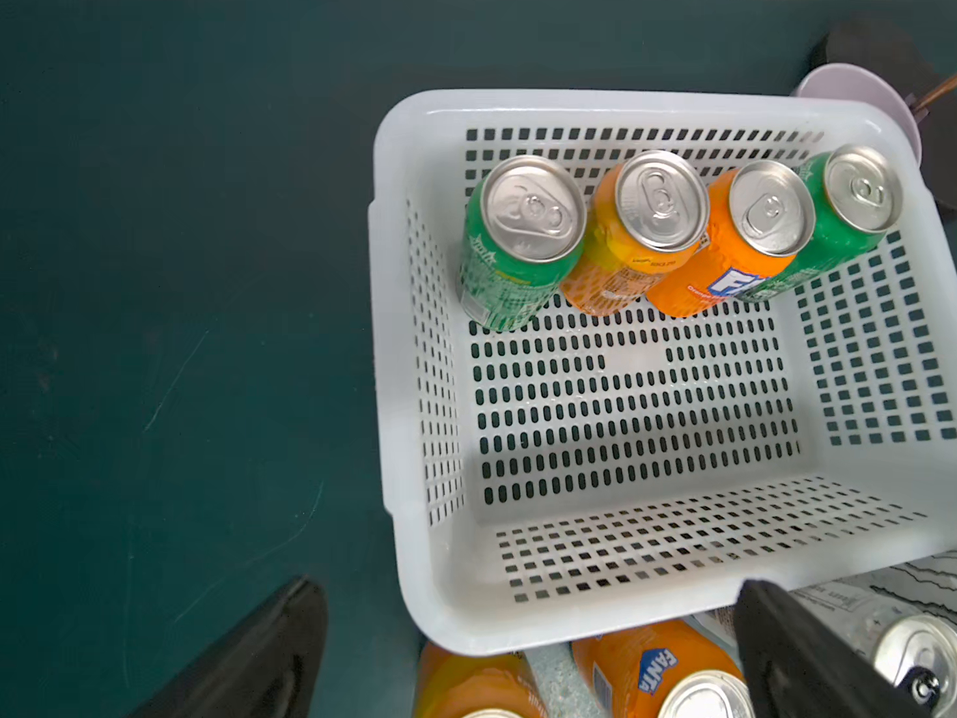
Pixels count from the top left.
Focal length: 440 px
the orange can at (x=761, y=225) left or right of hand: right
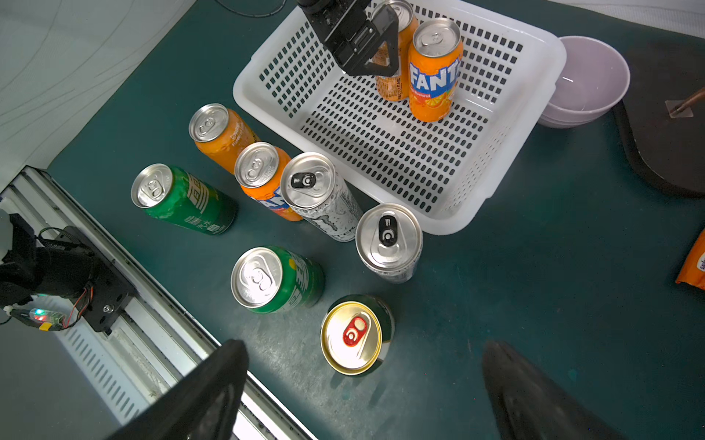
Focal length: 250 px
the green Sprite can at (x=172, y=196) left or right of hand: left
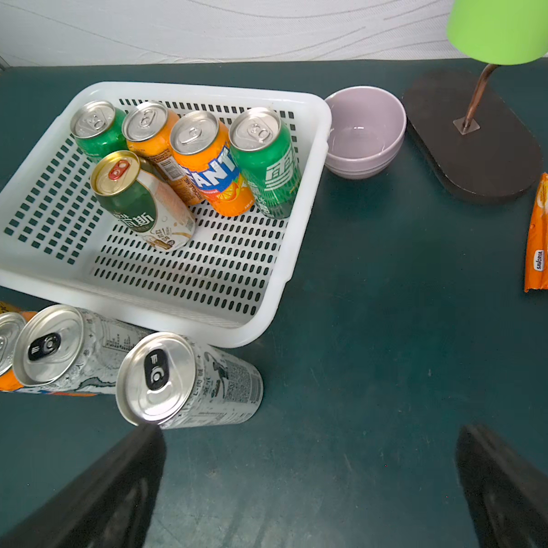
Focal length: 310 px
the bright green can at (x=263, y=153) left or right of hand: left
